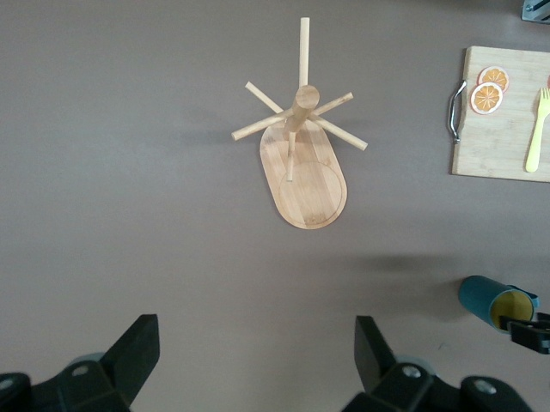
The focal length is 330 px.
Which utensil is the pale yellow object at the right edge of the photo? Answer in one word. Fork
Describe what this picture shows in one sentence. A wooden stand with several pegs sits on a grey surface, with a blue mug on its side and a board holding orange slices and a fork to the right, and black gripper parts in view.
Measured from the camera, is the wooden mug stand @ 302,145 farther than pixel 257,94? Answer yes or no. Yes
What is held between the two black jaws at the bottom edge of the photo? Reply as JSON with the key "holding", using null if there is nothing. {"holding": null}
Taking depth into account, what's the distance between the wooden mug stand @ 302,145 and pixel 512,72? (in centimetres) 41.7
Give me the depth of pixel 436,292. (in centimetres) 66.6
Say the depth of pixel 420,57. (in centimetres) 62.4
